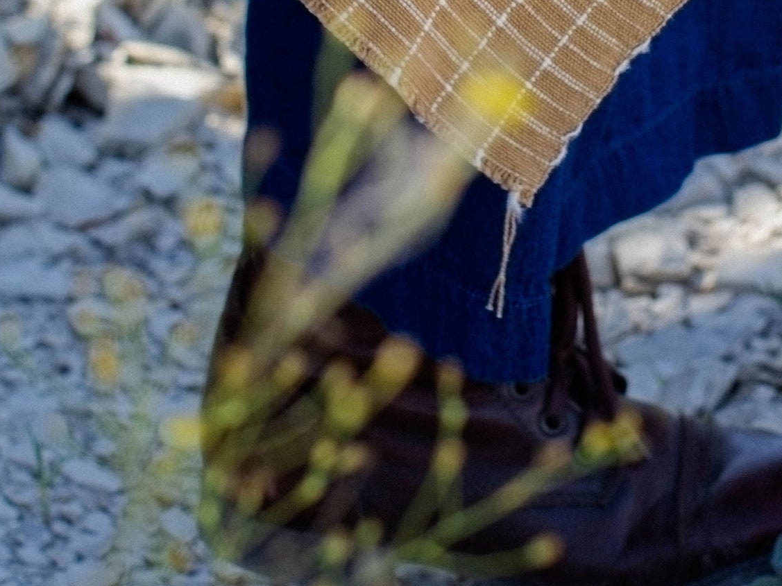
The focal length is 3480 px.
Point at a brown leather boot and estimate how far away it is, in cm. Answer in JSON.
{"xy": [565, 526], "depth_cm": 149.1}
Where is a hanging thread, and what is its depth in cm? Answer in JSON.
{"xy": [504, 255], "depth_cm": 135.8}
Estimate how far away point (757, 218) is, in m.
1.794
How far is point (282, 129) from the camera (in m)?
1.447
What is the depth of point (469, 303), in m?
1.401
